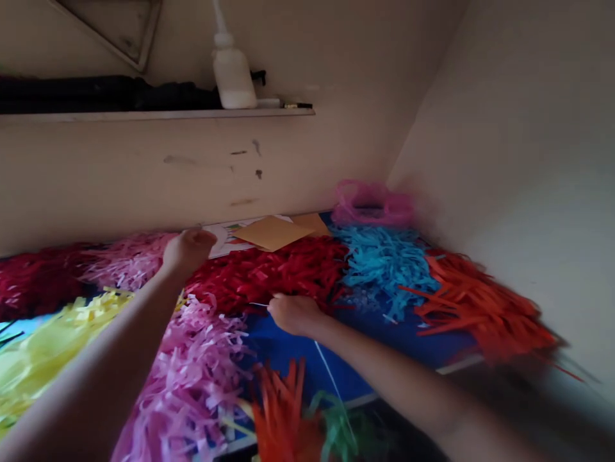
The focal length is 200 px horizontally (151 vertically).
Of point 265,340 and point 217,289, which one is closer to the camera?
point 265,340

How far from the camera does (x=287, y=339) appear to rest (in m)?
0.375

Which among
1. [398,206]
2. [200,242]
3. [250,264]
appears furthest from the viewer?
[398,206]

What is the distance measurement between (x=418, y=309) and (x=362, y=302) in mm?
114

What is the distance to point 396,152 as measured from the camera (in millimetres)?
609

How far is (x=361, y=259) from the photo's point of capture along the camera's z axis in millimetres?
482

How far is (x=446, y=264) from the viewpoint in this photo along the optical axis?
0.497m

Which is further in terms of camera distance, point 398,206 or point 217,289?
point 398,206

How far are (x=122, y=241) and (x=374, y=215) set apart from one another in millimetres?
764

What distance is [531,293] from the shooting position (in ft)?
1.845

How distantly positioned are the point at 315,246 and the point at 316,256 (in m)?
0.044

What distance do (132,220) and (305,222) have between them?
493 millimetres

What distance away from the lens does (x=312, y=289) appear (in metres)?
0.436

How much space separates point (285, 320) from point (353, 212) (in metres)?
0.389

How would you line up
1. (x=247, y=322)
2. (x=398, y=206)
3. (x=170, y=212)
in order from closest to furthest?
(x=247, y=322) → (x=170, y=212) → (x=398, y=206)

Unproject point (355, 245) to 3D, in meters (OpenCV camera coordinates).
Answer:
(0.123, 0.049, 0.521)

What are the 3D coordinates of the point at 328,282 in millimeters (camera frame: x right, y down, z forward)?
(48, 154, 457)

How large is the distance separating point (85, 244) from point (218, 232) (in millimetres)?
360

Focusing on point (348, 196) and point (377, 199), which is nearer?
point (348, 196)

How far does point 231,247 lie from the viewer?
56.2cm

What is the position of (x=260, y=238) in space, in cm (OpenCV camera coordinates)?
(-13.8, 2.8, 58.2)

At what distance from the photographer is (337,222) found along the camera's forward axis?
0.658m

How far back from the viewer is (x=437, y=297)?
1.380ft
